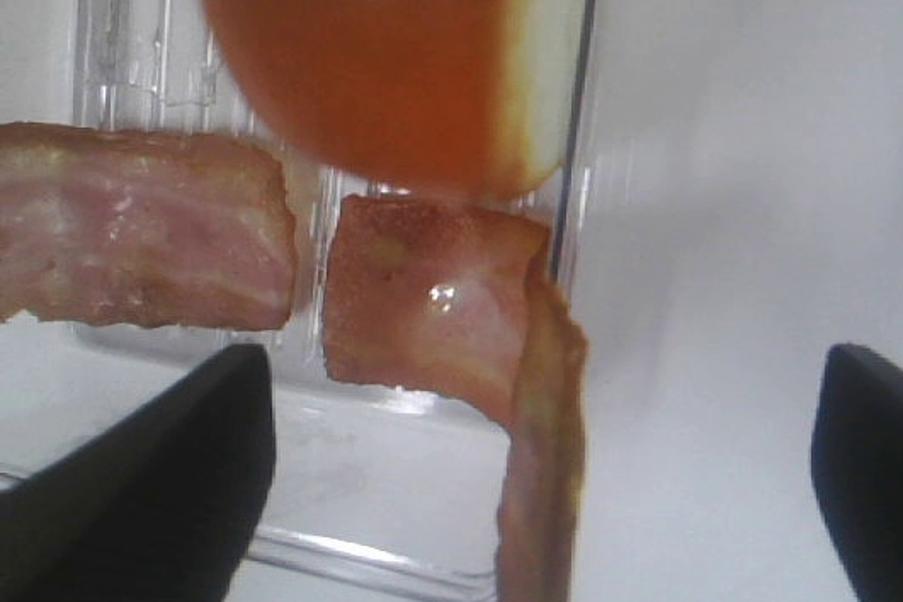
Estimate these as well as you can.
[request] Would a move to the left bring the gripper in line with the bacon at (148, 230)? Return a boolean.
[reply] true
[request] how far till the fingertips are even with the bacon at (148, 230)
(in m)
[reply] 0.076
